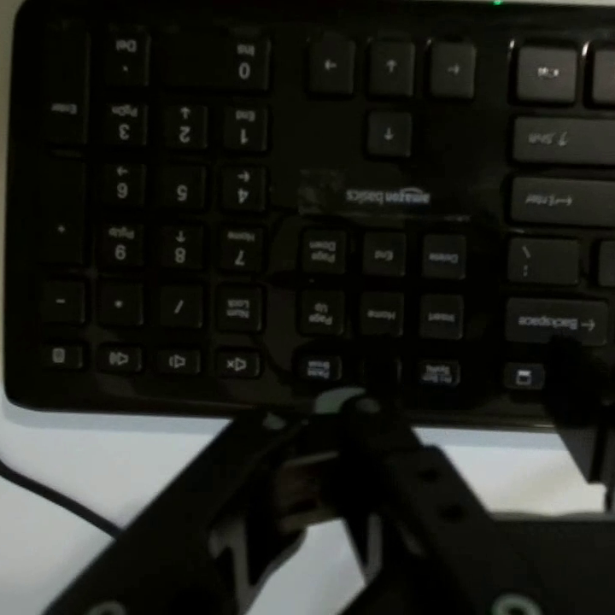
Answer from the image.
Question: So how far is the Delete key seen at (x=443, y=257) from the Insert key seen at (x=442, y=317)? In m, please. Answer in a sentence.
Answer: That's roughly 0.019 meters.

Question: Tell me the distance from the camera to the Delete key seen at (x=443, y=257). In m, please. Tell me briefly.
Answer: About 0.199 meters from the camera.

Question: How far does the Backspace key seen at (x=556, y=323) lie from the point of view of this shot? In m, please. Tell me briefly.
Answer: Roughly 0.199 meters from the viewpoint.

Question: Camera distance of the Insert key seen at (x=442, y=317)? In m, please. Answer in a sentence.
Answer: The depth is 0.200 meters.

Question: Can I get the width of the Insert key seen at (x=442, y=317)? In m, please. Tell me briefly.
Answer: Something like 0.014 meters.

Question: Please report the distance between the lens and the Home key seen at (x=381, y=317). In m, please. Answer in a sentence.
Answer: The depth is 0.200 meters.

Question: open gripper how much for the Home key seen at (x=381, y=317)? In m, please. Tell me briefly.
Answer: Best guess: 0.014 meters.

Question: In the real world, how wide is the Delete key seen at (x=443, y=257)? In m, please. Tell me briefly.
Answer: Around 0.013 meters, I'd say.

